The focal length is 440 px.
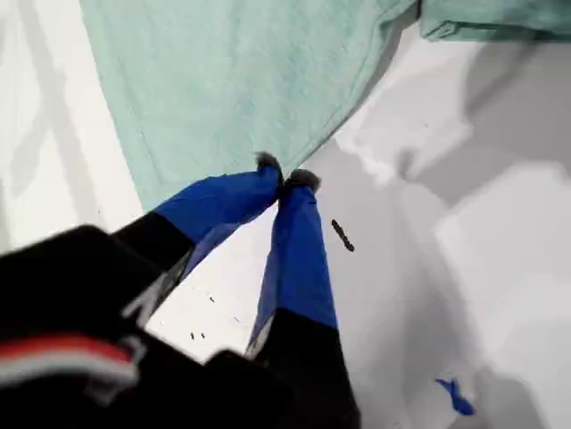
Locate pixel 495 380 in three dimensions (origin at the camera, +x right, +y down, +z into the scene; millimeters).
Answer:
(77, 60, 159)

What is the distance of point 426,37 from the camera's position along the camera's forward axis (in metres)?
0.158

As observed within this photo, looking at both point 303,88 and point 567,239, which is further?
point 303,88

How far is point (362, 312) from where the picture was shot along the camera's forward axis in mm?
185

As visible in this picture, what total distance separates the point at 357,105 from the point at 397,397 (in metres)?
0.120

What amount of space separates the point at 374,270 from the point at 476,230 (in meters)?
0.043

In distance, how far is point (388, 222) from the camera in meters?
0.174

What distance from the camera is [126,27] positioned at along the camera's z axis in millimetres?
252

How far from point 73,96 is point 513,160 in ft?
0.899

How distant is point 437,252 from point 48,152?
29.9cm

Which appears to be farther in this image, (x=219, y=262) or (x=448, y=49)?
(x=219, y=262)

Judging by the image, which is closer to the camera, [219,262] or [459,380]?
[459,380]

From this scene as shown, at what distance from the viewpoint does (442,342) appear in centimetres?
16.8

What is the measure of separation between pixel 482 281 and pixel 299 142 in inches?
3.60

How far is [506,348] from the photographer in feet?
0.512

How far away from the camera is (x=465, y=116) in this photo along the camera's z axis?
154mm

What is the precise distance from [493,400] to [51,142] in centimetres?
32.6

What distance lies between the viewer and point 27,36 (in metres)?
0.327

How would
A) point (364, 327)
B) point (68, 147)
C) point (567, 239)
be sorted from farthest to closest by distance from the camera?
point (68, 147) → point (364, 327) → point (567, 239)

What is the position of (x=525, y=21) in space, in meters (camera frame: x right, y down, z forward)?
(0.076, -0.061, 0.139)

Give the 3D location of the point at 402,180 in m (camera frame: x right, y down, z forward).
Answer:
(0.046, -0.013, 0.169)

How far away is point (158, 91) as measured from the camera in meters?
0.242

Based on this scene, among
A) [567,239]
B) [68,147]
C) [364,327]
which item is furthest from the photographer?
[68,147]
